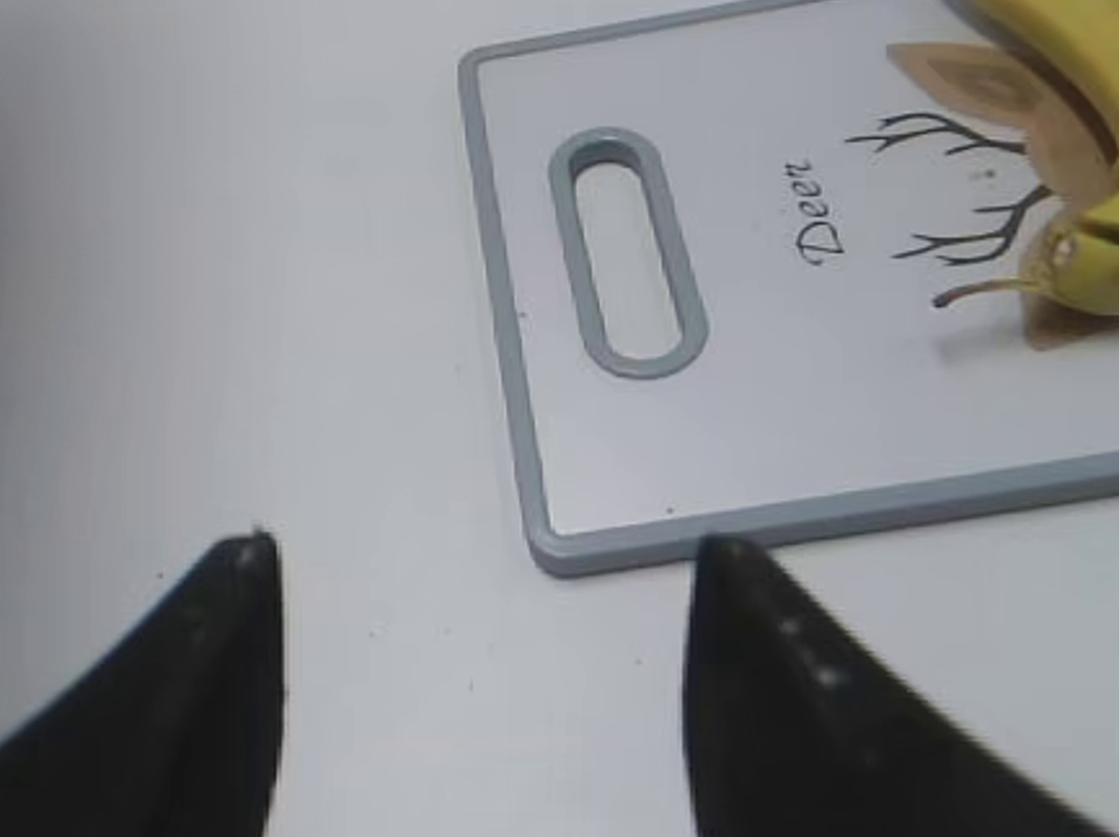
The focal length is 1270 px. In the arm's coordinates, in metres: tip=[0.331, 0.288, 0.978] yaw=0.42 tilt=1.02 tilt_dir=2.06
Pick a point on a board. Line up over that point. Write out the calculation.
Board: pixel (657, 463)
Where the gripper would land: below the image
Offset right in the image ≈ 0.033 m
Offset up in the image ≈ 0.138 m
Image right, in the arm's axes = (cos(yaw), sin(yaw)) = (cos(0.42), sin(0.42)) = (0.913, 0.408)
Image up, in the arm's axes = (-sin(yaw), cos(yaw)) = (-0.408, 0.913)
Move = offset right × image right + offset up × image up = 0.033 × (0.913, 0.408) + 0.138 × (-0.408, 0.913) = (-0.026, 0.139) m
New position = tip + move = (0.331, 0.288) + (-0.026, 0.139) = (0.305, 0.427) m
Length of the move = √((-0.026)² + 0.139²) = 0.141 m
Already lined up (within 0.02 m)? 0.141 ≥ 0.02, so no
